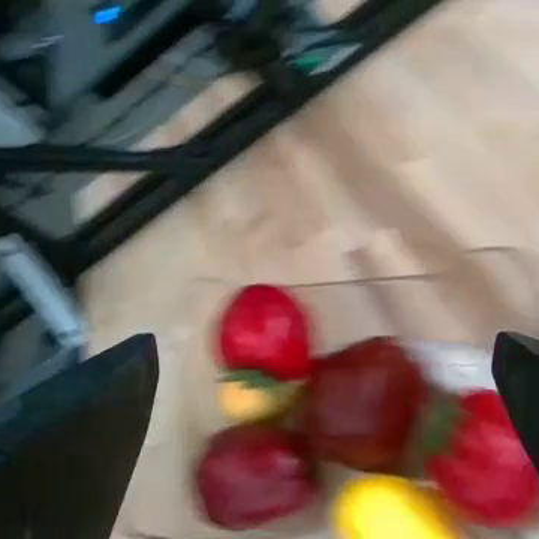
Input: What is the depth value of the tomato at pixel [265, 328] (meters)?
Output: approx. 0.301 meters
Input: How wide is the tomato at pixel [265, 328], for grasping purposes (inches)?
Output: approx. 2.2 inches
